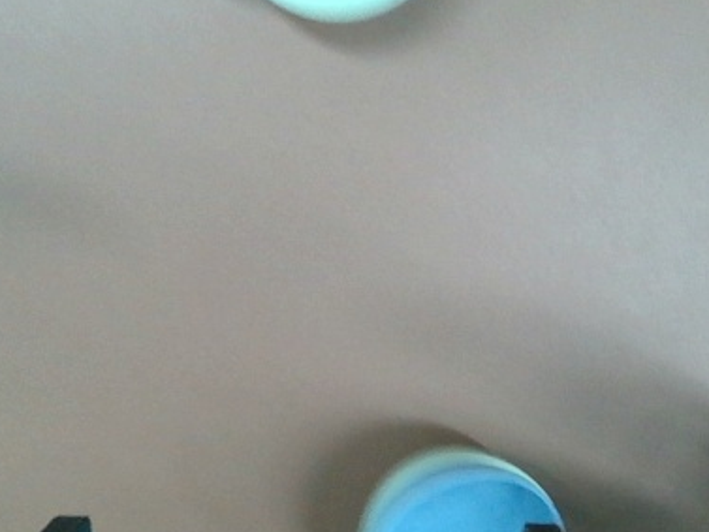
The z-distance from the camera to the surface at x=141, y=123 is 46 centimetres.
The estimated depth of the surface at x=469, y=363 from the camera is 51 centimetres.
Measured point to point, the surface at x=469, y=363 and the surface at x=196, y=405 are 19 centimetres apart.
